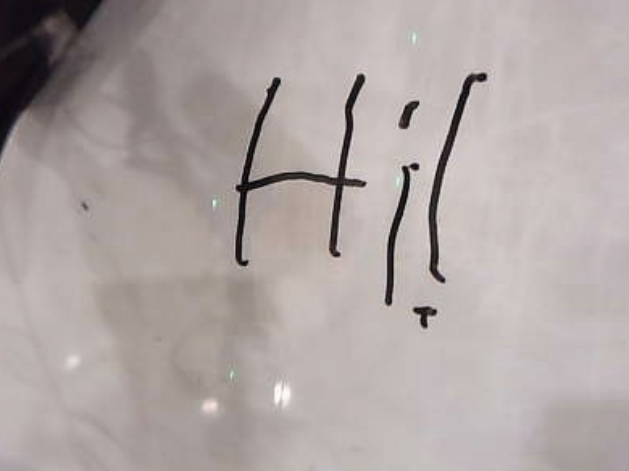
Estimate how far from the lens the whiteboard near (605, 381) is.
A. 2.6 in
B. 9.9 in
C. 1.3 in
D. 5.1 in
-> B
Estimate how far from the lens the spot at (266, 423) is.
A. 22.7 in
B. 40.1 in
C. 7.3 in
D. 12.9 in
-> D
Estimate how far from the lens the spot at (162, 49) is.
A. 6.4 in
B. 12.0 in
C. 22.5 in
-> B
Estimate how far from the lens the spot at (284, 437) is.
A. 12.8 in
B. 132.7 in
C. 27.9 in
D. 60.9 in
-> A
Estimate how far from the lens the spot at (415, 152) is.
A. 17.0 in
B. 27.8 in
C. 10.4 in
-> C
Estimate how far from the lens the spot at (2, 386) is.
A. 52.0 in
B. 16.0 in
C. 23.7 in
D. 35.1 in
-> B
